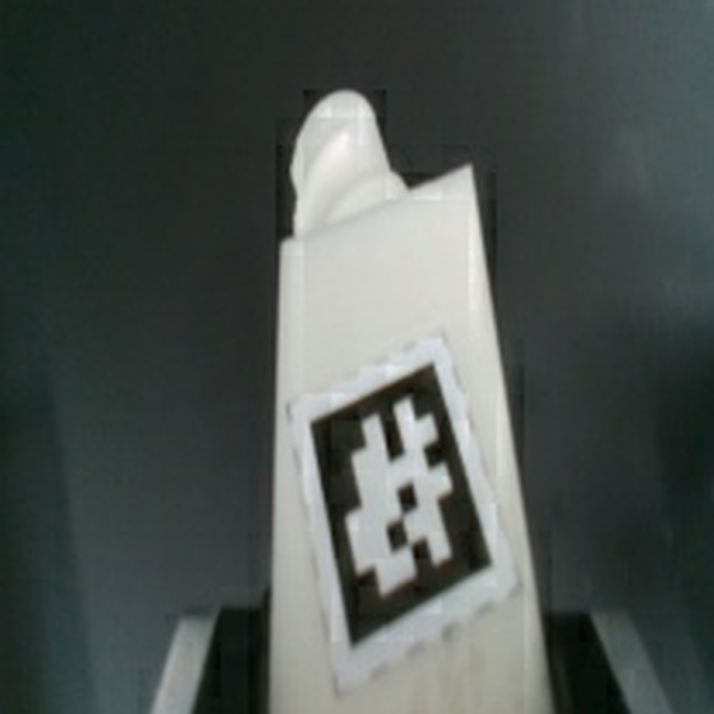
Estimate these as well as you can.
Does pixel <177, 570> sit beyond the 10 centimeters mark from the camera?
Yes
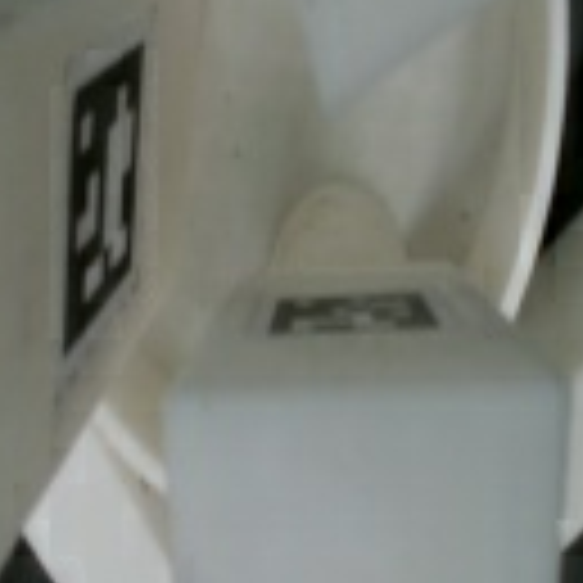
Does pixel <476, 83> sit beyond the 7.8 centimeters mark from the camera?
Yes
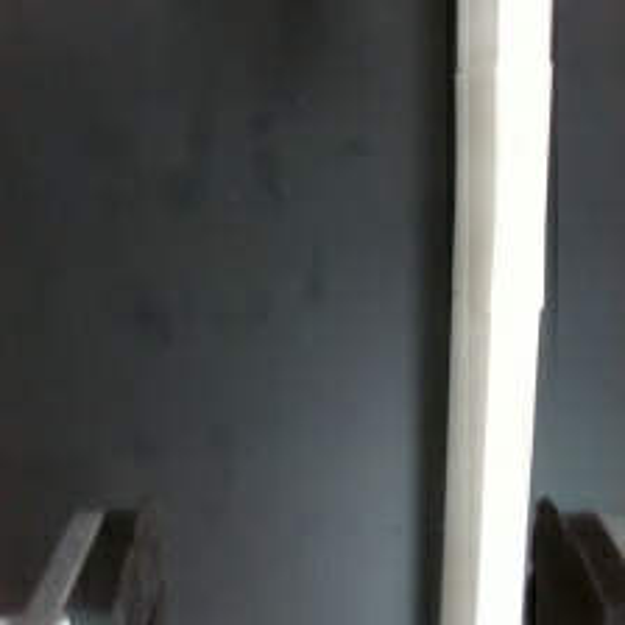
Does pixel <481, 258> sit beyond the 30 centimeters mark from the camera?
No
